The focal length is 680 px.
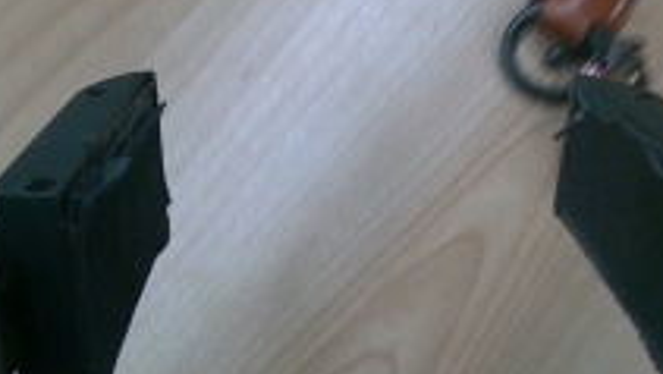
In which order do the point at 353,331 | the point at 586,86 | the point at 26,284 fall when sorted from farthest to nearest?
the point at 353,331 > the point at 586,86 > the point at 26,284

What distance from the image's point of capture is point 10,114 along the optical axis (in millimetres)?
186

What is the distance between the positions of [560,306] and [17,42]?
0.539ft

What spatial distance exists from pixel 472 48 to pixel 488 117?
21 millimetres

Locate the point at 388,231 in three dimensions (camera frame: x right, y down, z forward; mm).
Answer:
(15, 11, 179)

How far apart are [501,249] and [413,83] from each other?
50 millimetres

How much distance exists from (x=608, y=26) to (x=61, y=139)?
14.8 cm

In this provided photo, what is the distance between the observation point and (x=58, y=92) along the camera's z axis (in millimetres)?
187

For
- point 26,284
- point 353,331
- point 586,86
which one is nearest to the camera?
point 26,284

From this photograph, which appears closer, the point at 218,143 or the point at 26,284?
the point at 26,284

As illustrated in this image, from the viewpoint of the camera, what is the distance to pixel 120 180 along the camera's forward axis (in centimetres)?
8.7

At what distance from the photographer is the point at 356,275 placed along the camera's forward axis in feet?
0.580

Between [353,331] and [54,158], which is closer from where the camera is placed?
[54,158]

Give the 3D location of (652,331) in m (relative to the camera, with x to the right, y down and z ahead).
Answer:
(0.040, 0.018, 0.087)

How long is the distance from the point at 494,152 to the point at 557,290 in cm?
3.9

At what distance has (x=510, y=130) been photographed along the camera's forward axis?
0.185 metres

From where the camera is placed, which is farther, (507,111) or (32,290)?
(507,111)

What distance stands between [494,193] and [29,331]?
130 millimetres

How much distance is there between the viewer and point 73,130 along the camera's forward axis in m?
0.086

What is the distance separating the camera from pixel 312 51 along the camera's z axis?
19.0 centimetres

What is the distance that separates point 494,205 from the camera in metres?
0.180

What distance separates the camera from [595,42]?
18.0 cm

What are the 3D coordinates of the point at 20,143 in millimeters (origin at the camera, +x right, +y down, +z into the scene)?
(-85, -12, 184)
